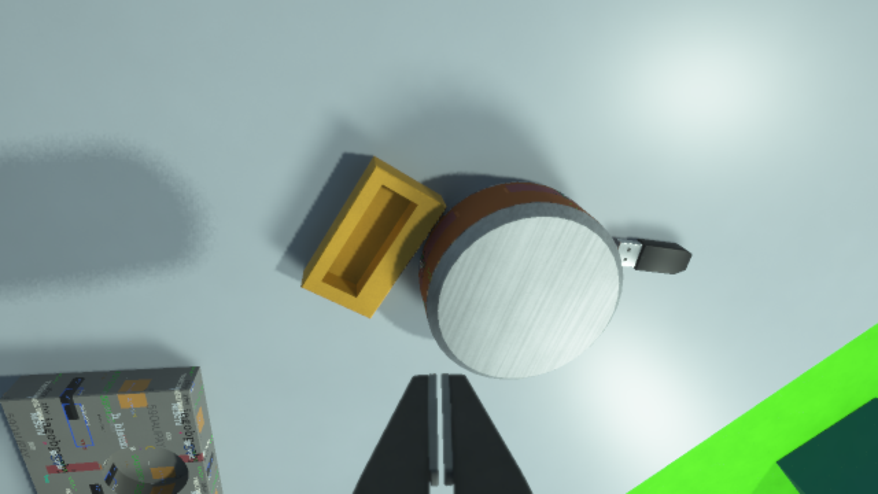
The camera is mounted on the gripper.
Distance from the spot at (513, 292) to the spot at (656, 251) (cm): 8.3
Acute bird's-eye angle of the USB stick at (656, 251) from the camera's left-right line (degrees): 11
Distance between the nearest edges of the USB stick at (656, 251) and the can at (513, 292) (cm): 0.8
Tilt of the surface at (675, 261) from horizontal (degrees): 3
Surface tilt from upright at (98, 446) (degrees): 90
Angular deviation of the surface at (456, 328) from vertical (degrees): 90
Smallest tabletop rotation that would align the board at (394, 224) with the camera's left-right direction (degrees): 56
